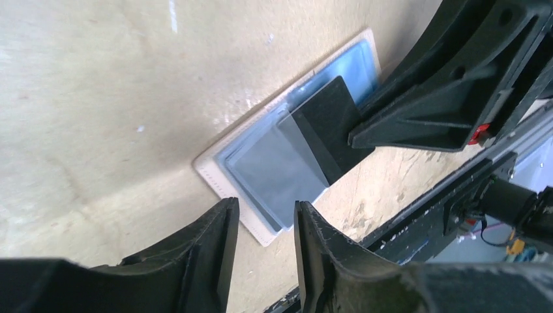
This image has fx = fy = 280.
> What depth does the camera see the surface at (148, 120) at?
approximately 150 mm
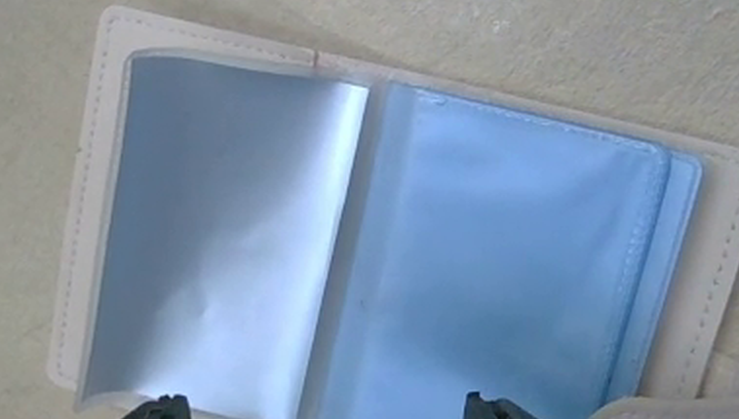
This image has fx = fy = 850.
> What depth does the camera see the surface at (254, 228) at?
approximately 207 mm
